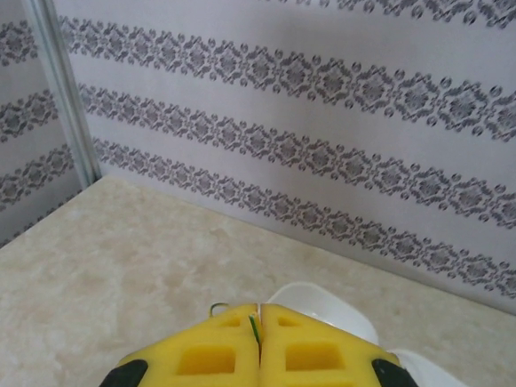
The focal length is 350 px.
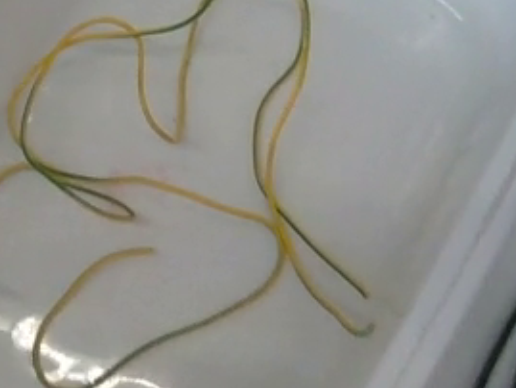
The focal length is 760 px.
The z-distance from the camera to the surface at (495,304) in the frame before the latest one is 61.2 cm.
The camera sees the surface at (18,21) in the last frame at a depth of 24.7 cm.
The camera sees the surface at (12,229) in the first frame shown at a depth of 74.9 cm.
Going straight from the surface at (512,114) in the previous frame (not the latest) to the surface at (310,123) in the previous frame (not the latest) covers 27.5 cm.
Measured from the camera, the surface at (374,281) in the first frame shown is 65.4 cm away.
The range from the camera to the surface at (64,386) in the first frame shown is 48.6 cm.
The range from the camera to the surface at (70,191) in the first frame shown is 86.5 cm.
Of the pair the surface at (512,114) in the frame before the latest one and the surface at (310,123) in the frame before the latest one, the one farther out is the surface at (310,123) in the frame before the latest one.
